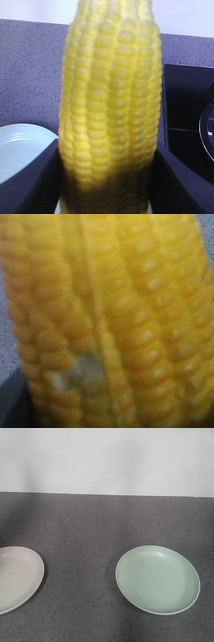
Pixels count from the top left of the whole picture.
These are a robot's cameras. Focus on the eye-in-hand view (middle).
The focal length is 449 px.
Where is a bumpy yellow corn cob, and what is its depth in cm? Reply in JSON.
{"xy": [107, 298], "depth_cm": 8.7}
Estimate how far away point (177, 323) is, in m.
0.092
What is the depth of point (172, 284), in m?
0.091
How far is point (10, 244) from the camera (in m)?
0.089
